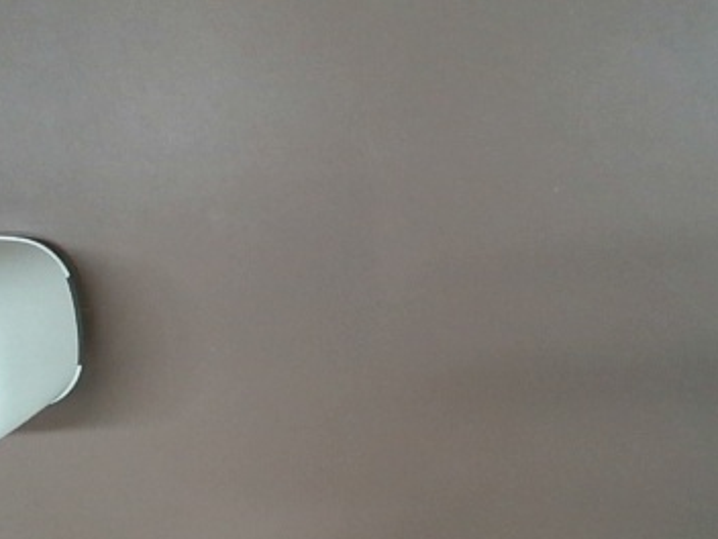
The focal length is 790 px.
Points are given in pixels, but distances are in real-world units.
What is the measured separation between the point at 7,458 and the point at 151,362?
5.99 inches

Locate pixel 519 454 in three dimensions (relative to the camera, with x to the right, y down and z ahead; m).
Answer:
(0.126, 0.147, 0.626)

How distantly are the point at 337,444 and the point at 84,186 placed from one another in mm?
282

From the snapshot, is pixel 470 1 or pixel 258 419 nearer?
pixel 470 1

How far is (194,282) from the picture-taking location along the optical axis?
2.004ft

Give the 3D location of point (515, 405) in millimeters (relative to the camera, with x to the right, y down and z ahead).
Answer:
(121, 107, 621)

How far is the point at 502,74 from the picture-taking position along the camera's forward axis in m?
0.591

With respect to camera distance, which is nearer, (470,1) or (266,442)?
(470,1)

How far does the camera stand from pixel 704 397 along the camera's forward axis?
61.8 cm

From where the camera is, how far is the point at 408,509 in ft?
2.075

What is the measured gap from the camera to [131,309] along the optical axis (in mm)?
614

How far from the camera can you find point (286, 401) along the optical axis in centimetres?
62.2

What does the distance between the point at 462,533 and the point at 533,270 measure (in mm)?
220

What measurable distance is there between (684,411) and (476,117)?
0.278 metres

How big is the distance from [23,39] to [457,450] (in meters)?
0.457

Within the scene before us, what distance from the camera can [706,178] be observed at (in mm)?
599

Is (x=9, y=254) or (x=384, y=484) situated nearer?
(x=9, y=254)

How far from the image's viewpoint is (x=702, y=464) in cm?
62.5

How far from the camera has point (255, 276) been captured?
0.610 meters

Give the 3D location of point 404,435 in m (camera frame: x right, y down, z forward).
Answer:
(0.036, 0.133, 0.625)

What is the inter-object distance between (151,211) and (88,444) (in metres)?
0.199
